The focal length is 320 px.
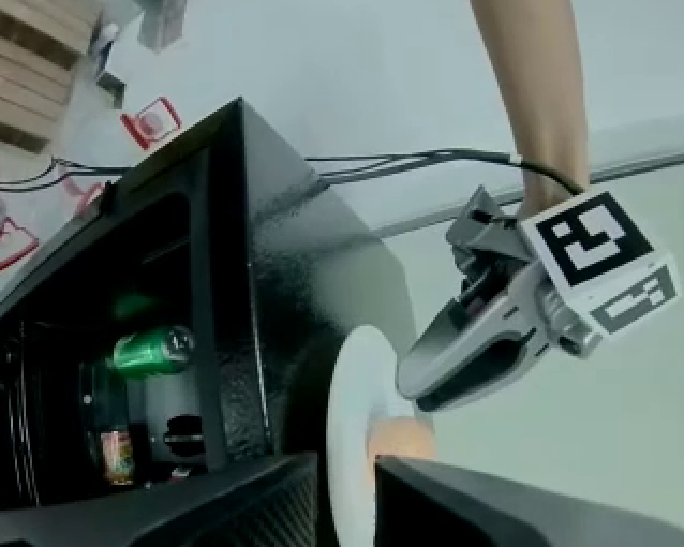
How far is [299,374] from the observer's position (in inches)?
5.51

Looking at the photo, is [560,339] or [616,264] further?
[560,339]

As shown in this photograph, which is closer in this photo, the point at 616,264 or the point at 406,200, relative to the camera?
the point at 616,264

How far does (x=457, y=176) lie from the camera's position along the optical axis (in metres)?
0.623

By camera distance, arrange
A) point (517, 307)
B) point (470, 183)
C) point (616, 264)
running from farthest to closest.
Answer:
point (470, 183) → point (517, 307) → point (616, 264)

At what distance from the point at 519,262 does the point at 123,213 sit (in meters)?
0.243

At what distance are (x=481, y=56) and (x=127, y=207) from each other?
2.606ft

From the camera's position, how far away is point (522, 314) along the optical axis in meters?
0.196

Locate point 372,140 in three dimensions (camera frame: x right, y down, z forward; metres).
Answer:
(0.068, -0.304, 0.711)

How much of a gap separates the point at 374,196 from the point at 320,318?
1.811 ft

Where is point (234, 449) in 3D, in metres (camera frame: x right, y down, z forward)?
(-0.042, 0.068, 0.112)

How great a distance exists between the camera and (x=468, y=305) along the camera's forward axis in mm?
219

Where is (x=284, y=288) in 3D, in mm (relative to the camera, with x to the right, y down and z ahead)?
(-27, 7, 148)

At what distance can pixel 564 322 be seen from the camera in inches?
7.21

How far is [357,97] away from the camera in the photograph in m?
0.750

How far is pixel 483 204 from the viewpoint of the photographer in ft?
0.824

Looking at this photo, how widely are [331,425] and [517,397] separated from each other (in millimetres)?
688

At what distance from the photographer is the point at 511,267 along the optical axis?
0.623ft

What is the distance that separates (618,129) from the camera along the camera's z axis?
0.482 meters

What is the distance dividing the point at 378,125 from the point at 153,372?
0.666 meters

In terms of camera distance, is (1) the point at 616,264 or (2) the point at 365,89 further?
(2) the point at 365,89

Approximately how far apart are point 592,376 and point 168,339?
2.710ft

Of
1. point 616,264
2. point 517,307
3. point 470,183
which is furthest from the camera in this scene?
point 470,183
